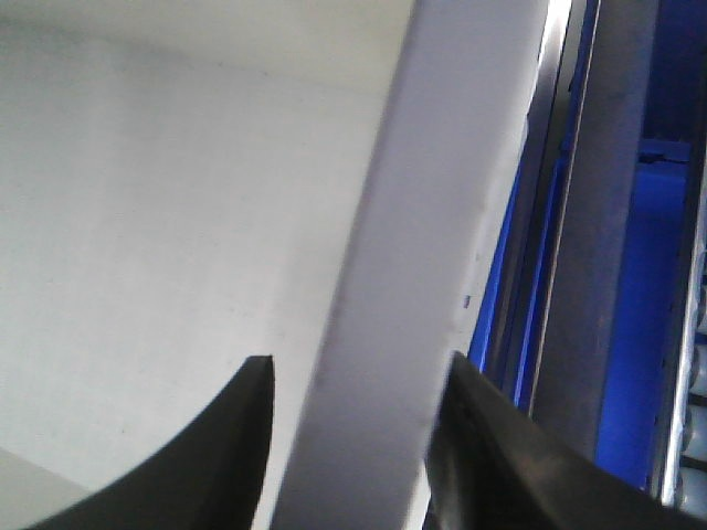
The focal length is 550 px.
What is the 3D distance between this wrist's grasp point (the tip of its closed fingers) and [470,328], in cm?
14.4

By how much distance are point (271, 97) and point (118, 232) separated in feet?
0.406

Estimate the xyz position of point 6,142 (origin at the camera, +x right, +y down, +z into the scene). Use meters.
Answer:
(-0.224, -0.069, 0.354)

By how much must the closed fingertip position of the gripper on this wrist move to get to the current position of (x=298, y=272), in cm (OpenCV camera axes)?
(-3.0, -1.7, 17.8)

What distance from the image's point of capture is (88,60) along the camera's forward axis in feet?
1.115

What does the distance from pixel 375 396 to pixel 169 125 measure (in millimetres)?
281

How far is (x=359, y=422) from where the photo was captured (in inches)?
3.39

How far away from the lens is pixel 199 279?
1.029 feet

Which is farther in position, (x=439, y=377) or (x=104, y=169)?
(x=104, y=169)

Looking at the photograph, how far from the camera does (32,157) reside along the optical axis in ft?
1.146

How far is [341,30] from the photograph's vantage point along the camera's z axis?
0.654ft

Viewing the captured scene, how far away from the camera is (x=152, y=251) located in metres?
0.323

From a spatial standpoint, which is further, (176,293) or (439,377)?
(176,293)

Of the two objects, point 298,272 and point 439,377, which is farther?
point 298,272

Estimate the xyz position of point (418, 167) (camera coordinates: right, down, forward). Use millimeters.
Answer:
(9, -12, 77)

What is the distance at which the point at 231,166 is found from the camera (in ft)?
1.026

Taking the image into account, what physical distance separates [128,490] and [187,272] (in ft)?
0.842

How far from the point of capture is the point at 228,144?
12.35 inches

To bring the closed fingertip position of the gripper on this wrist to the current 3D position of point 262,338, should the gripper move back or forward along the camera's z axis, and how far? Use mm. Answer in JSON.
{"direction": "forward", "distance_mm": 180}

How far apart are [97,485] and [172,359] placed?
8.6 centimetres

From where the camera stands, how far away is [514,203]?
0.952 ft

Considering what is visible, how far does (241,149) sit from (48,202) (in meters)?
0.135

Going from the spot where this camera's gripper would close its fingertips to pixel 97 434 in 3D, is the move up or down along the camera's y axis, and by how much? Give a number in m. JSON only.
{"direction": "down", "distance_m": 0.079}

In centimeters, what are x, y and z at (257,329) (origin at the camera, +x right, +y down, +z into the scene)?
(-5.3, 4.4, 30.1)

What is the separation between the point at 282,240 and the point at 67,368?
6.18 inches
